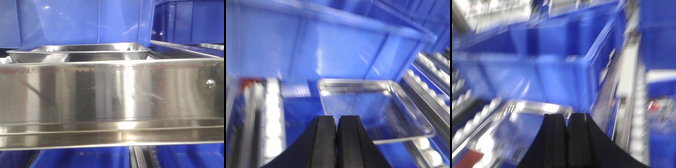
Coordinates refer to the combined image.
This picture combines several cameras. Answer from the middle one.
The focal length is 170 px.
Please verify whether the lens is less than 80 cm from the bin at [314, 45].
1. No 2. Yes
2

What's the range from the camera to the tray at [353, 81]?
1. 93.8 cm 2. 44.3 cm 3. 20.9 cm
2

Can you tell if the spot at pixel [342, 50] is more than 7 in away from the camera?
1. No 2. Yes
2

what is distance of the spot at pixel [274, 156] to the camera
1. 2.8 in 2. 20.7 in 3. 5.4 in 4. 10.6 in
4

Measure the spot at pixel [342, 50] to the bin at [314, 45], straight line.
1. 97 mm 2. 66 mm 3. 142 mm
2

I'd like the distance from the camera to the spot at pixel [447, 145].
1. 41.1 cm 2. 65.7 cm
1

